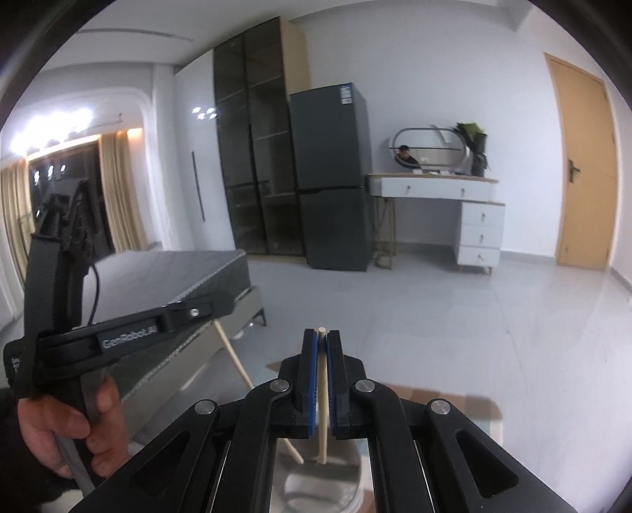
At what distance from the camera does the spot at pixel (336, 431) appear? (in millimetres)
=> The spot at pixel (336, 431) has a depth from the camera of 63 mm.
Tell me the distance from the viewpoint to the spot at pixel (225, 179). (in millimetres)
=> From the lens, the spot at pixel (225, 179) is about 2033 mm away.
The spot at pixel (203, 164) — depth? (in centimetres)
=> The camera is separated from the spot at pixel (203, 164) by 205.8 cm.
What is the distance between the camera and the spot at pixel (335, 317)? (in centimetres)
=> From where the picture was taken, the spot at pixel (335, 317) is about 135.5 cm away.
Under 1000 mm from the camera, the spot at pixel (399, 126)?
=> nope
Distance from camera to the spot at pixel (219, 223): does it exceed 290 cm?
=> nope
